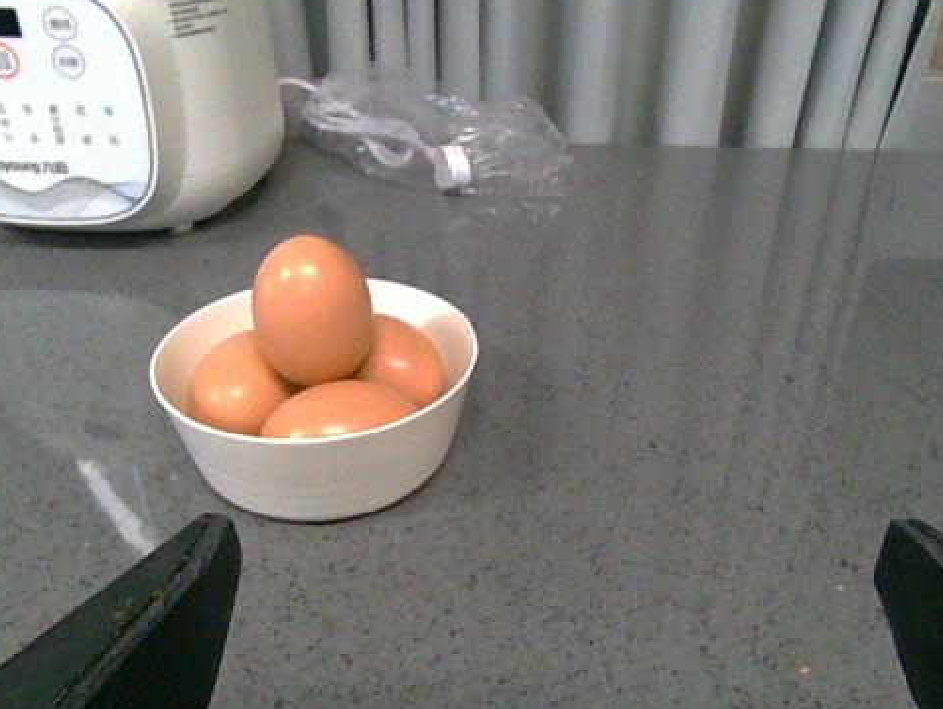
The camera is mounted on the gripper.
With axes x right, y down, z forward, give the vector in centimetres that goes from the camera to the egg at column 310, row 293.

-5.8, -2.4, 26.7

